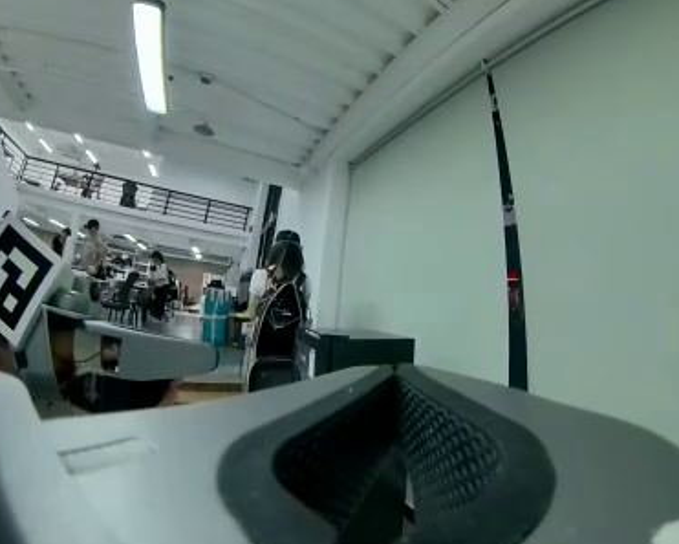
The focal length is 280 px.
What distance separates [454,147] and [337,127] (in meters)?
1.428

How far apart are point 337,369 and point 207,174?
20.823 ft

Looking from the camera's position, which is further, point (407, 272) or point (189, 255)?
point (189, 255)

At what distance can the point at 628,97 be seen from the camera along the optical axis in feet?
1.805

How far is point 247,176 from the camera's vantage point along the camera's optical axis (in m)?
3.356

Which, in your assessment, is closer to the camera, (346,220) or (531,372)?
(531,372)

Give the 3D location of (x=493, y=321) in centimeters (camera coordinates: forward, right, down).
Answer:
(112.6, 68.0, 24.2)

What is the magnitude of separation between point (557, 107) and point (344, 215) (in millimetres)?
2027

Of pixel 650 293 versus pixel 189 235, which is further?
pixel 189 235

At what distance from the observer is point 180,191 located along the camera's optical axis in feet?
18.989

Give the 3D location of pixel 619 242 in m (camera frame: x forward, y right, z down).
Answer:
(0.657, 0.959, -0.068)

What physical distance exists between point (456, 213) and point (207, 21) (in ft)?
6.903

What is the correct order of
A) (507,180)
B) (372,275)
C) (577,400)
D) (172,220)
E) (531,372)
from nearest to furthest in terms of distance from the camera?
1. (577,400)
2. (531,372)
3. (507,180)
4. (372,275)
5. (172,220)

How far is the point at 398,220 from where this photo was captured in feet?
6.165

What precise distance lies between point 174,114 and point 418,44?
8.282ft

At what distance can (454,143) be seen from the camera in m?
1.419

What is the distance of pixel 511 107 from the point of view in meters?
1.061

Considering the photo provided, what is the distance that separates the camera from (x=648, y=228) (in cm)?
55.6

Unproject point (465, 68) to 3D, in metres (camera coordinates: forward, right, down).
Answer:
(1.267, 0.720, -1.219)

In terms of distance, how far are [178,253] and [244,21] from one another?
572.0 centimetres

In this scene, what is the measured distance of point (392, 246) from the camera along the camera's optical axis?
190.0 cm

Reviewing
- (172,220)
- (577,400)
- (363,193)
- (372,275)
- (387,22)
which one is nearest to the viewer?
(577,400)

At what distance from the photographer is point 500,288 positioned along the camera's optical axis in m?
1.103
